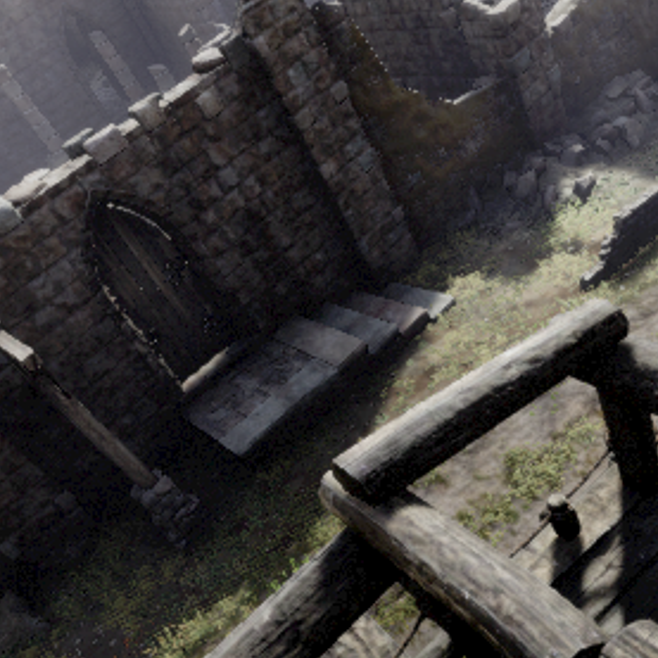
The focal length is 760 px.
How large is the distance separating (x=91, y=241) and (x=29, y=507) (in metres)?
4.73

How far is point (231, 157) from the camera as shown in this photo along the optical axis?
14.9 metres

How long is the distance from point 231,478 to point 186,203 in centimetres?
504

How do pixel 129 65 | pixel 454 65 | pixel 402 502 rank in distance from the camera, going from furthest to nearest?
pixel 129 65, pixel 454 65, pixel 402 502

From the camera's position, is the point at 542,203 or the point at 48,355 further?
the point at 542,203

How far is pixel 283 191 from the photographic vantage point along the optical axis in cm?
1565

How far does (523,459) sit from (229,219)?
7344mm

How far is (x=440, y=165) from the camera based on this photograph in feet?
57.8

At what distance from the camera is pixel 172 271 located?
15180 millimetres

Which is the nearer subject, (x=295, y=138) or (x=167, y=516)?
(x=167, y=516)

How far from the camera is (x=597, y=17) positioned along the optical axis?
1923 centimetres

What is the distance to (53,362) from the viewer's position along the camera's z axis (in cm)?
1406

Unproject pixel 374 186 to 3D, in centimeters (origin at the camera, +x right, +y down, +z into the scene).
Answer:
(106, -292, 1640)

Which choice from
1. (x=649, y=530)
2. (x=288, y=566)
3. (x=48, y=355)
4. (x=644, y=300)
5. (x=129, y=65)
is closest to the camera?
(x=649, y=530)

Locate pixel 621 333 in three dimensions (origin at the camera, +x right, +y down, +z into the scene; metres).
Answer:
(2.24, 0.04, 5.55)

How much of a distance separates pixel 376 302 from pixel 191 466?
4.99m

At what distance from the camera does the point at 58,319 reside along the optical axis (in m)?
13.9

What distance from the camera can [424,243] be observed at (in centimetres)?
1791

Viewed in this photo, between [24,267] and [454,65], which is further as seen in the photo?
[454,65]

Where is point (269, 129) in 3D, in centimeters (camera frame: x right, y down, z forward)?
(-98, -367, 1518)

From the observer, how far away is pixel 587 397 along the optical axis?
11746 millimetres

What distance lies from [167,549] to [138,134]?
7.09 meters

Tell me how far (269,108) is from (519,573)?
496 inches
